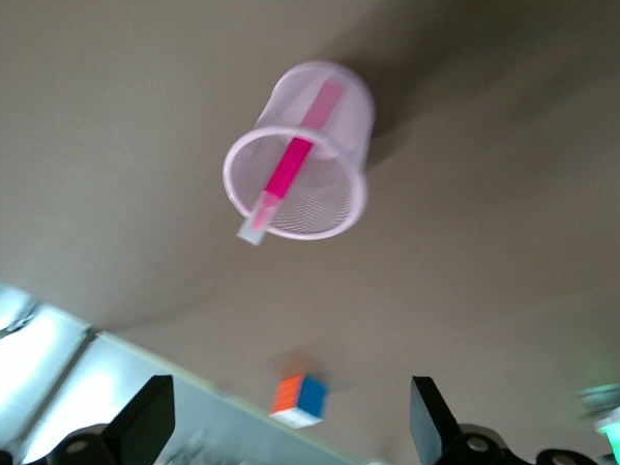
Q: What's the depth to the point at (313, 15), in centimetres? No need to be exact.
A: I'd estimate 26 centimetres.
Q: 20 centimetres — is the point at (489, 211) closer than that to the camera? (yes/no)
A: No
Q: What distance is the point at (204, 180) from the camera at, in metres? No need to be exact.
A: 0.39 metres, roughly.
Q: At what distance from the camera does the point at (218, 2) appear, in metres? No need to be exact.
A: Close to 0.27 metres.
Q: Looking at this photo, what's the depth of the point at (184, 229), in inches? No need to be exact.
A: Depth: 18 inches.
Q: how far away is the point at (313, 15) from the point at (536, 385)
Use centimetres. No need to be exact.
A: Looks like 57 centimetres.
